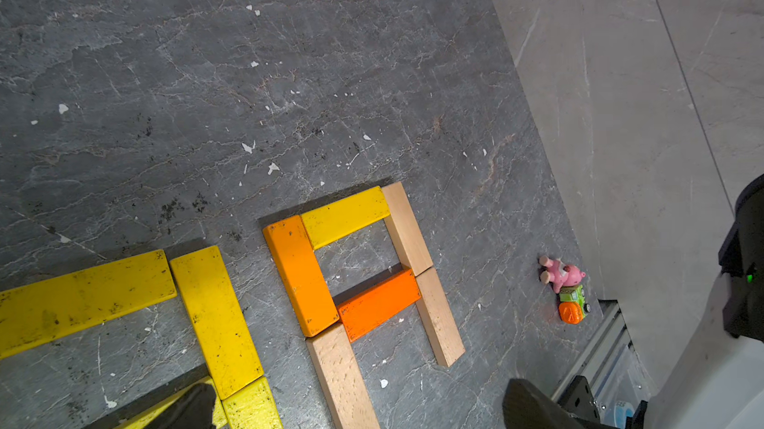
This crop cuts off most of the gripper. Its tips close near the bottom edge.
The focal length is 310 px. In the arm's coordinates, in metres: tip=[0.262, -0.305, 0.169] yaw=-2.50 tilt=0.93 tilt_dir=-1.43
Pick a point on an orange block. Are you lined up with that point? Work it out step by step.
Orange block: at (382, 301)
Where the gripper would land if lowered vertically: (248, 369)
Offset right in the image ≈ 0.111 m
Offset up in the image ≈ 0.048 m
Image right, in the arm's axes = (cos(yaw), sin(yaw)) = (cos(-2.50), sin(-2.50)) = (-0.801, -0.598)
Image up, in the arm's axes = (-sin(yaw), cos(yaw)) = (0.598, -0.801)
Move = offset right × image right + offset up × image up = 0.111 × (-0.801, -0.598) + 0.048 × (0.598, -0.801) = (-0.060, -0.105) m
Target = tip + move = (0.262, -0.305) + (-0.060, -0.105) = (0.202, -0.410) m
Distance to move = √((-0.060)² + (-0.105)²) = 0.121 m
Lined up (within 0.02 m)? 0.121 ≥ 0.02, so no
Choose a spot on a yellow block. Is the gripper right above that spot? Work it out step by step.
Yellow block: at (8, 322)
Where the gripper would land if lowered vertically: (248, 369)
Offset right in the image ≈ -0.118 m
Offset up in the image ≈ 0.026 m
Image right, in the arm's axes = (cos(yaw), sin(yaw)) = (cos(-2.50), sin(-2.50)) = (-0.801, -0.598)
Image up, in the arm's axes = (-sin(yaw), cos(yaw)) = (0.598, -0.801)
Move = offset right × image right + offset up × image up = -0.118 × (-0.801, -0.598) + 0.026 × (0.598, -0.801) = (0.110, 0.050) m
Target = tip + move = (0.262, -0.305) + (0.110, 0.050) = (0.372, -0.255) m
Distance to move = √(0.110² + 0.050²) = 0.121 m
Lined up (within 0.02 m)? 0.121 ≥ 0.02, so no
